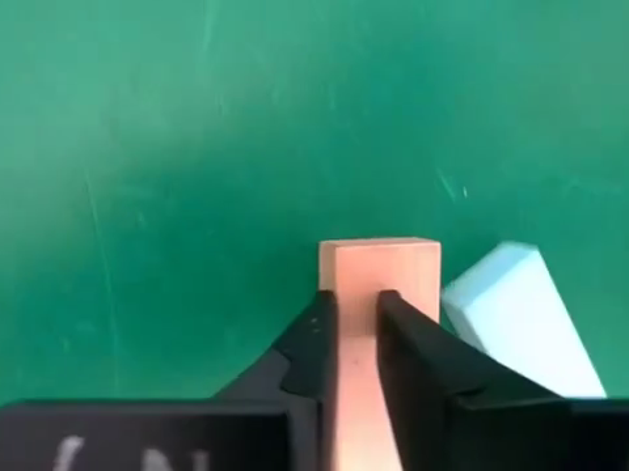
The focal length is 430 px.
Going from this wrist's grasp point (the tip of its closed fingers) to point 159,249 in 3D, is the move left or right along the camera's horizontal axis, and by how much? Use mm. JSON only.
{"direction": "left", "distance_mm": 46}

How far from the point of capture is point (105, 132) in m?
0.10

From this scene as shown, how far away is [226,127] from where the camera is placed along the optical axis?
0.10 meters

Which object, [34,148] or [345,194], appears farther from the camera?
[345,194]

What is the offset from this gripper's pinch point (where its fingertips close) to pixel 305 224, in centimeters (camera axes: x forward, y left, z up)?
(0.1, 1.1, 2.3)

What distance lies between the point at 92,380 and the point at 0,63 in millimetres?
73

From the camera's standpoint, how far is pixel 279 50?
10.3 cm

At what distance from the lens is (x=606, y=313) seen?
14.0cm

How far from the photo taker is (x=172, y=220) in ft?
0.33

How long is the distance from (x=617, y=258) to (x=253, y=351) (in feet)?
0.40

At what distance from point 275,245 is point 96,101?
5.2 cm

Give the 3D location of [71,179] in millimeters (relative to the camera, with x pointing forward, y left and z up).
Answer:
(94, 54, 12)

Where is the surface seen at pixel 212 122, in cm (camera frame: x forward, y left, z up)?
(10.1, 2.4, 2.7)

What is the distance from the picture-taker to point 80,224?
0.10 metres

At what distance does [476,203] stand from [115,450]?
112mm

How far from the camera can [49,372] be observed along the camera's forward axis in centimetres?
9.7

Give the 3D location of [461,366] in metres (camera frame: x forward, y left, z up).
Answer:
(0.065, -0.023, -0.020)

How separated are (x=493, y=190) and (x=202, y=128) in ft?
0.27

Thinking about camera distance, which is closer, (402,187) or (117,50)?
(117,50)

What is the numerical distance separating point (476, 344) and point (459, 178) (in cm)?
4.7

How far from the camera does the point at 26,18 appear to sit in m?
0.09

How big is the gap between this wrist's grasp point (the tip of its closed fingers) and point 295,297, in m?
0.01

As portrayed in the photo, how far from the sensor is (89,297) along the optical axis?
0.320 ft

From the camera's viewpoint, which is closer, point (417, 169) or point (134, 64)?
point (134, 64)

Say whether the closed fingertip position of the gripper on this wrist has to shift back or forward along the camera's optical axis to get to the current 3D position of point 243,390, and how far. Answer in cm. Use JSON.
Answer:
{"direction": "back", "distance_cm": 5.0}
